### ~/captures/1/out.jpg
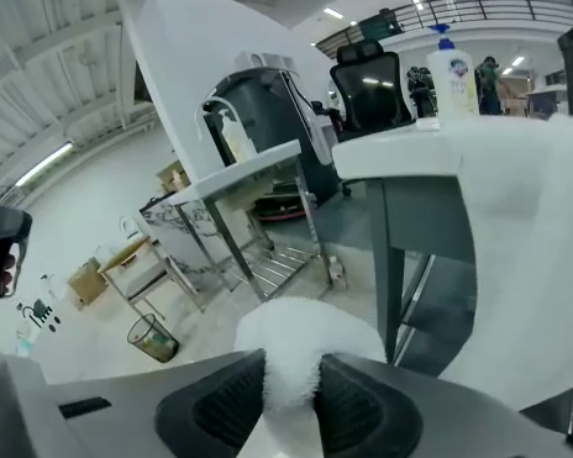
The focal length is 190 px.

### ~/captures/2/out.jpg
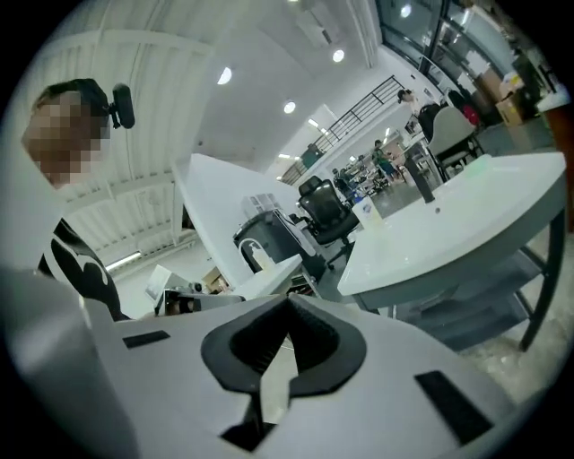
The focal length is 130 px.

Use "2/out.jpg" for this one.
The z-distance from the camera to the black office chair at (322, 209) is 173 cm.
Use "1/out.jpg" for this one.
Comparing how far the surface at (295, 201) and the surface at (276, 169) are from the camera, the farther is the surface at (295, 201).
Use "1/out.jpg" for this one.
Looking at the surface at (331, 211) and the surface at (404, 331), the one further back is the surface at (331, 211).
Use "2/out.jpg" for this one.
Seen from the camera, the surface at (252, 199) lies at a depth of 305 cm.
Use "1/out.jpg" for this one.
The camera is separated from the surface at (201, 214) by 148 cm.
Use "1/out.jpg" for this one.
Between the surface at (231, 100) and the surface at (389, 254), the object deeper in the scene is the surface at (231, 100).
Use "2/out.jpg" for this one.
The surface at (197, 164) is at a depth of 269 cm.
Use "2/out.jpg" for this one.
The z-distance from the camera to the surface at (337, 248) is 200 cm.
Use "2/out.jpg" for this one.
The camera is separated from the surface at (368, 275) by 29 cm.
